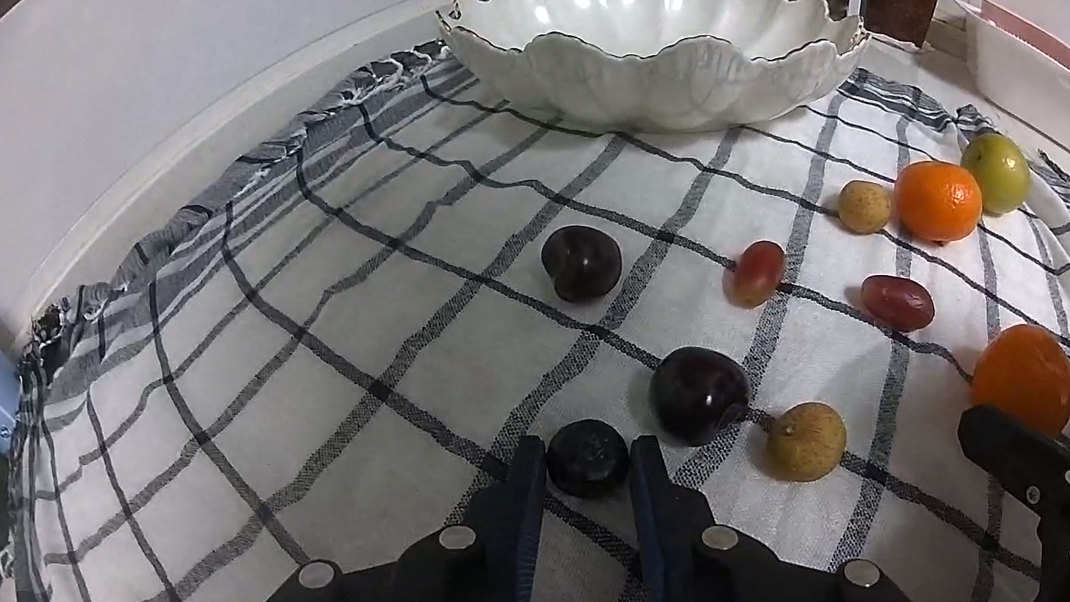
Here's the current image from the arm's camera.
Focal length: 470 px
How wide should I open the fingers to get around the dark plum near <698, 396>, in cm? 2.7 centimeters
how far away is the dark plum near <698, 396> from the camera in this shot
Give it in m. 0.122 meters
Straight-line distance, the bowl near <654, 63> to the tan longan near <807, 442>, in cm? 15.8 centimeters
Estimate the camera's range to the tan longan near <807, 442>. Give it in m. 0.113 meters
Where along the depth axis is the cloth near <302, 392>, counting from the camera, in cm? 15.1 centimeters
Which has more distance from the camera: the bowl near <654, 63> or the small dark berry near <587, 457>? the bowl
